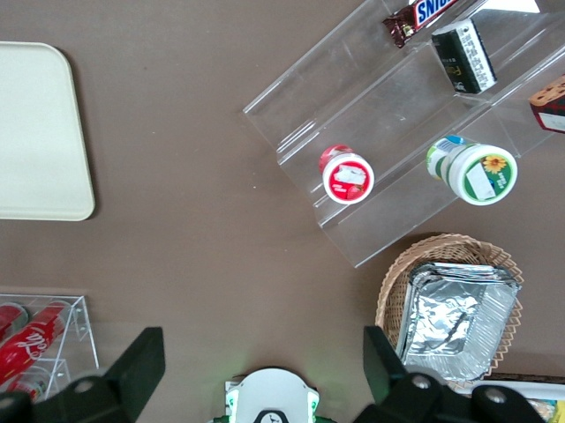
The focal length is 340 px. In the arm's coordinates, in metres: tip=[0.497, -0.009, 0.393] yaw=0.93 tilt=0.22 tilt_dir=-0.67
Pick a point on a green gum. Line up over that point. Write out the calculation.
Green gum: pixel (477, 172)
Where the gripper would land: (282, 159)
Error right in the picture ≈ 0.181 m
Error up in the picture ≈ 0.030 m, ignoring height (the point only appears below the landing spot because of the viewpoint)
Picture right, in the arm's axes = (cos(yaw), sin(yaw)) = (cos(0.93), sin(0.93)) = (0.598, 0.802)
Picture up, in the arm's axes = (-sin(yaw), cos(yaw)) = (-0.802, 0.598)
Move = error right * picture right + error up * picture up = 0.181 * (0.598, 0.802) + 0.030 * (-0.802, 0.598) = (0.084, 0.163) m
Goal = tip + move = (0.497, -0.009) + (0.084, 0.163) = (0.581, 0.154) m
Distance to move = sqrt(0.084^2 + 0.163^2) = 0.183 m
Lined up to begin with (within 0.02 m)? 0.183 >= 0.02, so no
